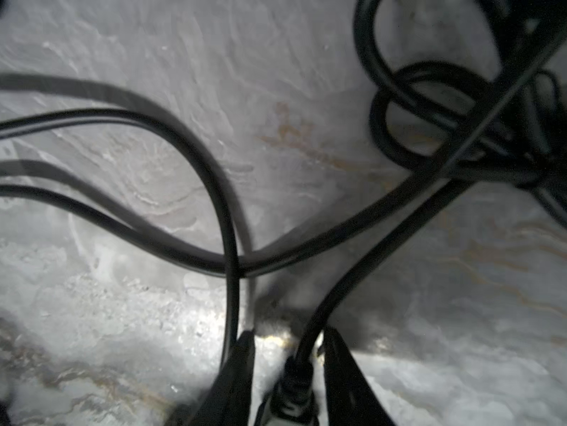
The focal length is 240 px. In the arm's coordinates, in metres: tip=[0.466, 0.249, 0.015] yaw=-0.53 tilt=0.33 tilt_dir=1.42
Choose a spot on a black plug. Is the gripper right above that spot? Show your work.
Black plug: pixel (294, 383)
Spot straight below the gripper: (292, 344)
Error right in the picture ≈ 0.003 m
Error up in the picture ≈ -0.007 m
Picture right, in the arm's axes = (cos(yaw), sin(yaw)) = (cos(-0.53), sin(-0.53)) = (0.863, -0.506)
Picture up, in the arm's axes = (-sin(yaw), cos(yaw)) = (0.506, 0.863)
Move = error right × picture right + error up × picture up = 0.003 × (0.863, -0.506) + (-0.007) × (0.506, 0.863) = (-0.001, -0.008) m
Target = tip + move = (0.466, 0.249) + (-0.001, -0.008) = (0.465, 0.241) m
Distance to move = √((-0.001)² + (-0.008)²) = 0.008 m
Lined up (within 0.02 m)? 0.008 < 0.02, so yes
